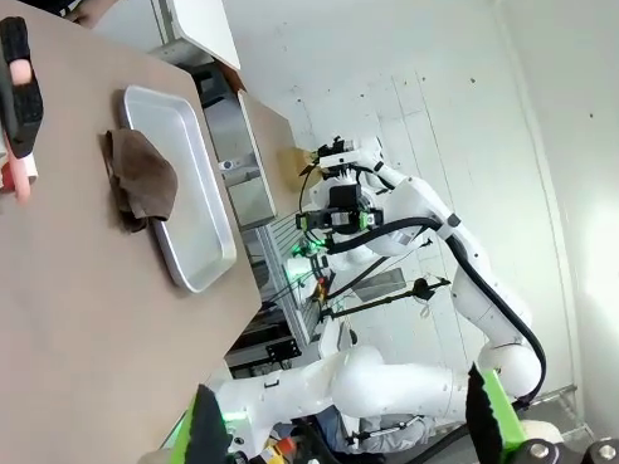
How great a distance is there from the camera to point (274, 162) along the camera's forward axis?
2.383m

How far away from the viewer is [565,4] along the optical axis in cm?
230.9

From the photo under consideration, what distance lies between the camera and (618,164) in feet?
7.457

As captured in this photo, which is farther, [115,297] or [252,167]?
[252,167]

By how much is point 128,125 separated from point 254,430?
26.92 inches

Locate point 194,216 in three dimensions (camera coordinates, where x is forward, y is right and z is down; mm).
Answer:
(866, -224, -32)

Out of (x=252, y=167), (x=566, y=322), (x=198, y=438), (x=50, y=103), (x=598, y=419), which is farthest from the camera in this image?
(x=566, y=322)

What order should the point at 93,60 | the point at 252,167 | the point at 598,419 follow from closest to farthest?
1. the point at 93,60
2. the point at 252,167
3. the point at 598,419

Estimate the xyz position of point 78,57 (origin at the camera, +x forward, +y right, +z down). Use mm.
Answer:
(579, -340, -262)

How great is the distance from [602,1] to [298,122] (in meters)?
2.614

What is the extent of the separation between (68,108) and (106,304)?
10.38 inches

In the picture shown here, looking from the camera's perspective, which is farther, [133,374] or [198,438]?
[133,374]

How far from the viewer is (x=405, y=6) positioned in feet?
11.729

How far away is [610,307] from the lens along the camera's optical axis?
8.797ft

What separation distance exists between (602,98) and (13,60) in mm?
2880

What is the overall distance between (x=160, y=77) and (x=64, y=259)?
0.533 meters

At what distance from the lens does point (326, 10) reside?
3.641m

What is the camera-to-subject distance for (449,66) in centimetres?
357.4

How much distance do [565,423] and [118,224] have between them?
13.620 ft

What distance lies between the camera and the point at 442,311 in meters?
3.728

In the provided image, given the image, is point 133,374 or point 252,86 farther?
point 252,86

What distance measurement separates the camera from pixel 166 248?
69.4 cm

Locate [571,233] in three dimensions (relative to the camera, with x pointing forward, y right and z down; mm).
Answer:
(3151, 2044, -26)
